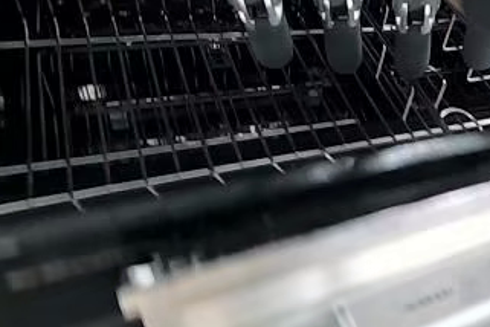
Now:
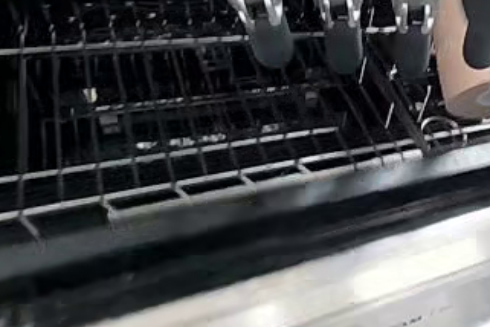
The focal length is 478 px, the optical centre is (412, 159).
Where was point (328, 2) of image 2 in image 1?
on the gripper
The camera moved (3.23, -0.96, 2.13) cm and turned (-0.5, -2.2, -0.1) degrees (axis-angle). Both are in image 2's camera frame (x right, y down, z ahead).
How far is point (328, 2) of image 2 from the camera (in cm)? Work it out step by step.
In image 1: it moves with the camera, so can't triangulate
Depth ≈ 16.8 cm
